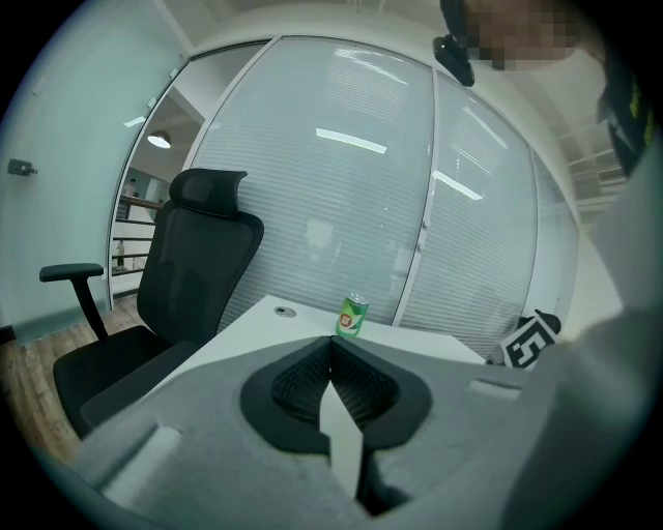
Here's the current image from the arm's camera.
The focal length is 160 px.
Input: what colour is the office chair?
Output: black
Input: The green can located at 354,317 is less than 90 centimeters from camera, true? Return a boolean.
Output: true
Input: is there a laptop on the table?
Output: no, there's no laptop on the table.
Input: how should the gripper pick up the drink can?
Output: gently around its sides, keeping it upright
Input: How far are the green can located at 354,317 and the point at 414,175 from each other?
Output: 62 centimeters
Input: At what distance from the camera does the point at 357,244 appear?
Output: 59 centimeters
